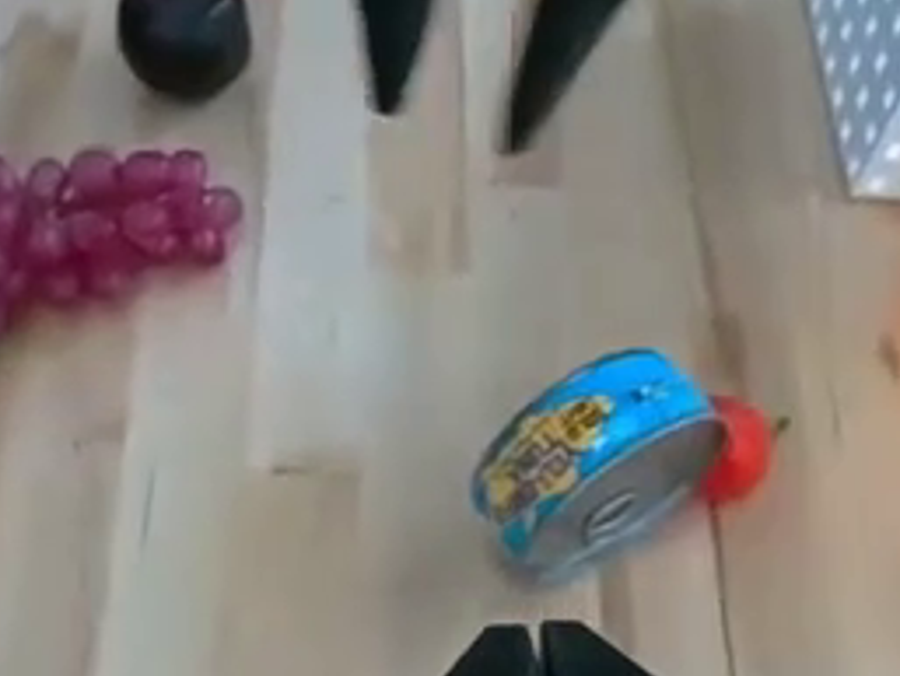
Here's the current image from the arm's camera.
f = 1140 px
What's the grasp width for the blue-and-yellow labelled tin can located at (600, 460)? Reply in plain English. A grasp on the blue-and-yellow labelled tin can located at (600, 460) requires a jaw opening of about 8 cm.
